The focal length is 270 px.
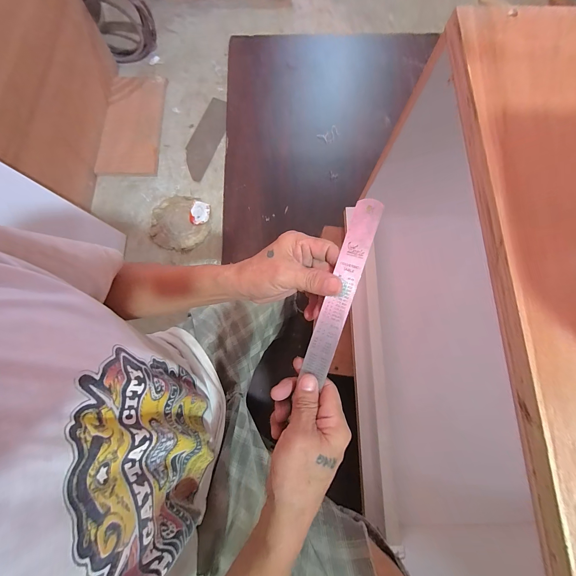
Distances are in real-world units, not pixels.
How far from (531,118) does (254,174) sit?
0.84 meters

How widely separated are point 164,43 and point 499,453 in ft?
5.61

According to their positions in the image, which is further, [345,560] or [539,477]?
[345,560]

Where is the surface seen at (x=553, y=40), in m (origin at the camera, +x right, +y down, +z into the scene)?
(0.246, -0.229, 0.253)

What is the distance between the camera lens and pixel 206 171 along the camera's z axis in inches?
37.87

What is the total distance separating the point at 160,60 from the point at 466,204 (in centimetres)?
126.1

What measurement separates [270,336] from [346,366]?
0.617 feet

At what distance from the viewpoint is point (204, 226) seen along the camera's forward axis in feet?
2.94

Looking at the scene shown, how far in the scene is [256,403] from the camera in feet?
2.33

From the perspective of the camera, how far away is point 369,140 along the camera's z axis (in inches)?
36.93

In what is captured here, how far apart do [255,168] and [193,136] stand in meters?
0.27

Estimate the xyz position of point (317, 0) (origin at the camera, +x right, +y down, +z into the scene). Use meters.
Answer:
(0.125, -1.221, 1.161)

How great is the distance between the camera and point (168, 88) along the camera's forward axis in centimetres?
105.2

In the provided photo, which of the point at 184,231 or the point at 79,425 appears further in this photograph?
the point at 184,231

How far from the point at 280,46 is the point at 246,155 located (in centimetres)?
51.4

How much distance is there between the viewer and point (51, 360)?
0.19m

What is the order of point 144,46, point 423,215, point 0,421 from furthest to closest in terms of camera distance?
point 144,46, point 423,215, point 0,421

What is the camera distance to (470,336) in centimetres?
65.7

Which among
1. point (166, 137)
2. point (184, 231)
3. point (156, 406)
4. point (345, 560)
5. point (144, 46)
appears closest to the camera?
point (156, 406)

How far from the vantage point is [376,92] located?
98.2 centimetres

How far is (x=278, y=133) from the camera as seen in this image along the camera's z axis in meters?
1.00

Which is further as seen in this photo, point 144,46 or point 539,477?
point 144,46

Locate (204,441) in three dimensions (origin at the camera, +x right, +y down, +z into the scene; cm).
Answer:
(-10.7, 19.5, 34.7)
